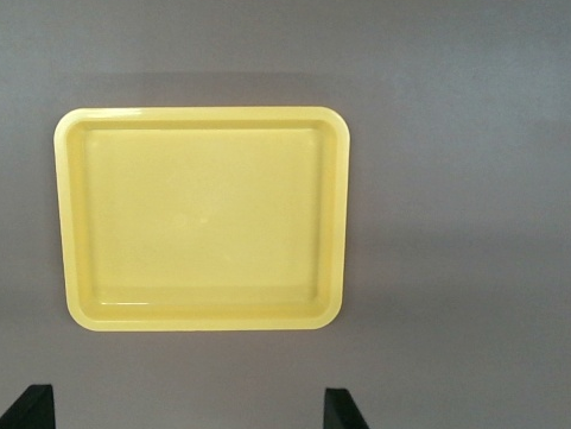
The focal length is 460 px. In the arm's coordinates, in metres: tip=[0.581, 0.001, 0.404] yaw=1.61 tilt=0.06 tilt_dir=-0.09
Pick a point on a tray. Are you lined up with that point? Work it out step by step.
Tray: pixel (202, 214)
Spot straight below the gripper: (215, 222)
Gap right in the image ~ -0.016 m
Gap up in the image ~ 0.011 m
Image right, in the arm's axes = (cos(yaw), sin(yaw)) = (cos(1.61), sin(1.61)) = (-0.039, 0.999)
Image up, in the arm's axes = (-sin(yaw), cos(yaw)) = (-0.999, -0.039)
Move = gap right * image right + gap up * image up = -0.016 * (-0.039, 0.999) + 0.011 * (-0.999, -0.039) = (-0.010, -0.016) m
Goal = tip + move = (0.581, 0.001) + (-0.010, -0.016) = (0.571, -0.015) m
Distance to move = sqrt((-0.010)**2 + (-0.016)**2) = 0.019 m
Lined up (within 0.02 m)? 0.019 < 0.02, so yes
